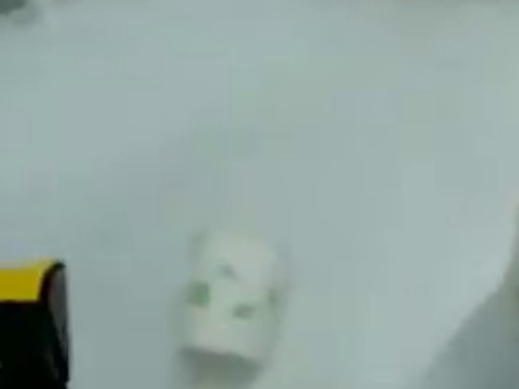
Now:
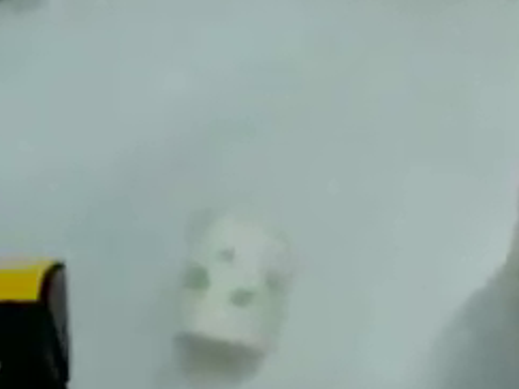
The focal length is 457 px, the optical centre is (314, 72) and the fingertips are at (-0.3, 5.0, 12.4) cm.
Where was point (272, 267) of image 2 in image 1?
[272, 281]
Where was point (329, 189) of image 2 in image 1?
[327, 204]
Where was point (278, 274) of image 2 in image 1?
[277, 287]
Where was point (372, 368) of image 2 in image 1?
[370, 377]
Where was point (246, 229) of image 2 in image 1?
[246, 245]
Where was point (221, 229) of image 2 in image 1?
[220, 245]
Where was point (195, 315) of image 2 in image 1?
[197, 328]
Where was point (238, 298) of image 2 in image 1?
[239, 311]
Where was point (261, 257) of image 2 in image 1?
[262, 273]
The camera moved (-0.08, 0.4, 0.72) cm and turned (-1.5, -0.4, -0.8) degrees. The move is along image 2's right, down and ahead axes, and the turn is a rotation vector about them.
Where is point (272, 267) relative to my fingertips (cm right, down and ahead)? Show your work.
Match in image 1: (272, 281)
Lens distortion: too large to triangulate
Depth by eye ≈ 27.6 cm
Right of the camera ≈ -2.7 cm
Down from the camera ≈ 12.6 cm
From the fingertips = (right, down, depth) − fingertips = (-2.7, 12.6, 27.6) − (-0.3, 5.0, 12.4) = (-2.4, 7.6, 15.2) cm
If I closed now, would that point be between the fingertips? no
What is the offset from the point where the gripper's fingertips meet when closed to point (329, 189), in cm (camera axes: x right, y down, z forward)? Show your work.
Match in image 1: (327, 204)
Lens distortion: small
With the camera's turn undone = (327, 204) rotated by (1.5, 0.4, 0.8) degrees = (328, 191)
Shift in y = 191 − 189 = 2 px, too small to triangulate
Depth by eye ≈ 38.9 cm
Right of the camera ≈ 1.3 cm
Down from the camera ≈ 10.2 cm
From the fingertips = (right, down, depth) − fingertips = (1.3, 10.2, 38.9) − (-0.3, 5.0, 12.4) = (1.6, 5.2, 26.5) cm
If I closed now, would that point be between the fingertips? no
